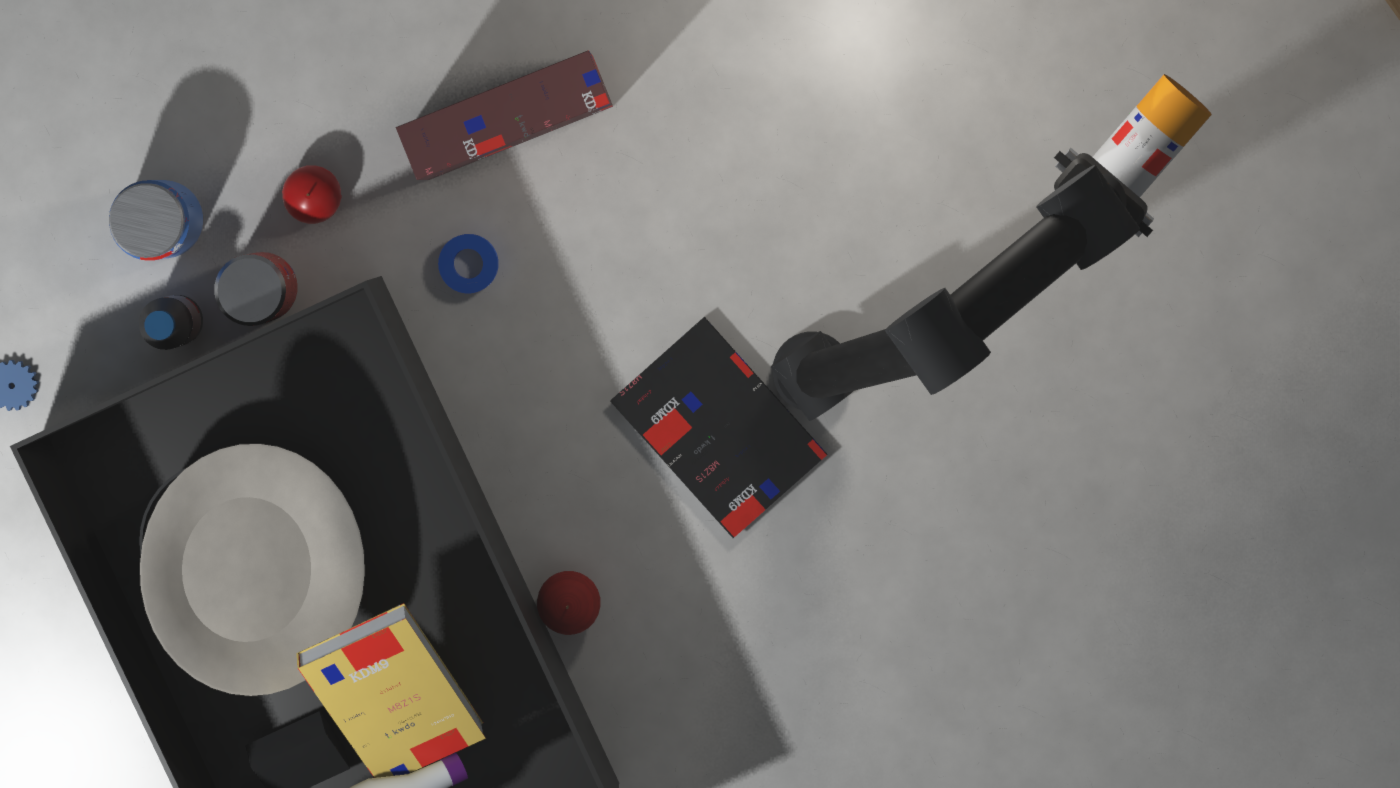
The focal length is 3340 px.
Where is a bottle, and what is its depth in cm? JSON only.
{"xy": [170, 322], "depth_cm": 343.0}
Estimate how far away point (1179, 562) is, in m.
3.57
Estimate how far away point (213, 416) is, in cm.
355.8
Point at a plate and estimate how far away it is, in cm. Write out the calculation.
Position in the image: (250, 567)
Opposite edges: (172, 657), (328, 477)
Apparent size = √((328 - 172)² + (657 - 477)²) = 238 px
Physical size ≈ 25.2 cm
Distance from the camera = focal length × physical size / apparent size = 3340 × 25.2 / 238 = 353.6 cm
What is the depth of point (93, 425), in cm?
355.8
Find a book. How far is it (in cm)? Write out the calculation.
Position in the image: (718, 427)
Opposite edges: (657, 358), (780, 496)
Apparent size = √((780 - 657)² + (496 - 358)²) = 185 px
Physical size ≈ 19.7 cm
Distance from the camera = focal length × physical size / apparent size = 3340 × 19.7 / 185 = 355.7 cm
